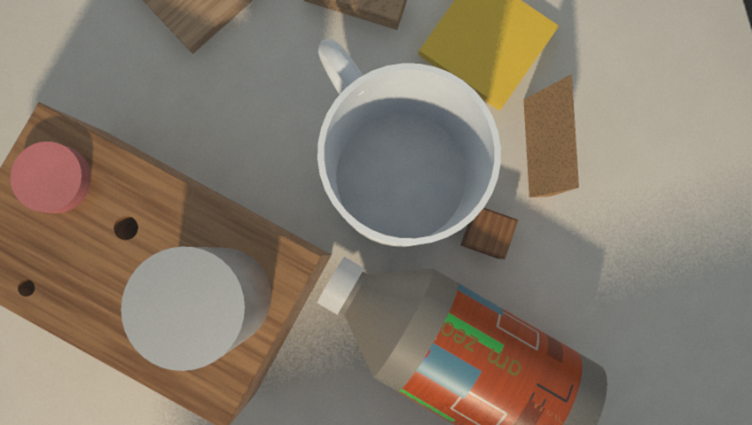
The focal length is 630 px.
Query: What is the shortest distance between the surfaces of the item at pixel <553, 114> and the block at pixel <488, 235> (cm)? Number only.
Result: 1.9
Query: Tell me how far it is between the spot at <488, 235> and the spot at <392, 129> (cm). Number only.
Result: 8.8
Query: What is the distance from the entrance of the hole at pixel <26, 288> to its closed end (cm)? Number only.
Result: 1.0
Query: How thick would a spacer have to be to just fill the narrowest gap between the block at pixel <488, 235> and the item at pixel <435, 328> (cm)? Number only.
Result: 2.2
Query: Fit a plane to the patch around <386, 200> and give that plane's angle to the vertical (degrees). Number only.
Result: 90
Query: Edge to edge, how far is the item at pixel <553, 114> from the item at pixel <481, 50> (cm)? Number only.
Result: 0.8
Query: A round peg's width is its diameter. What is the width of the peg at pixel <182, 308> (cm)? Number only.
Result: 4.8
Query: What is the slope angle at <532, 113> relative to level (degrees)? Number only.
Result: 77
